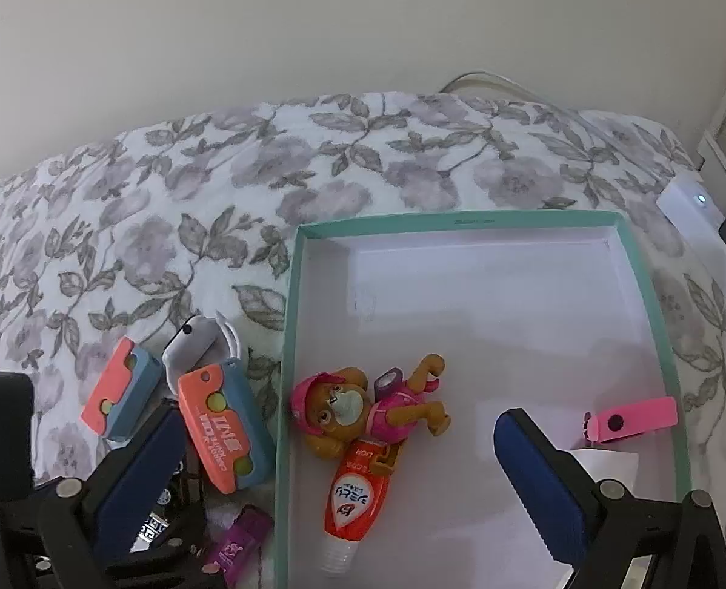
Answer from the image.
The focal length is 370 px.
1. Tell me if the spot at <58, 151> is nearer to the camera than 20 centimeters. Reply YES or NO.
NO
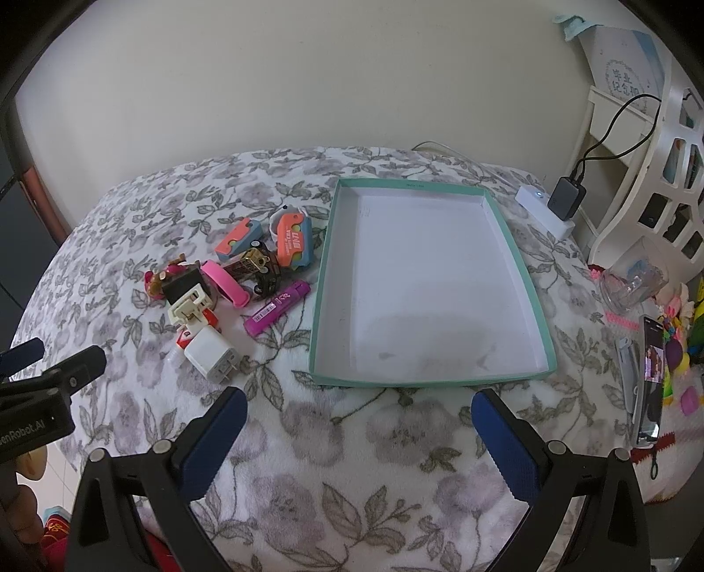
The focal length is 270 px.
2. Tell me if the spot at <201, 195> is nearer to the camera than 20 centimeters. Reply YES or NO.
NO
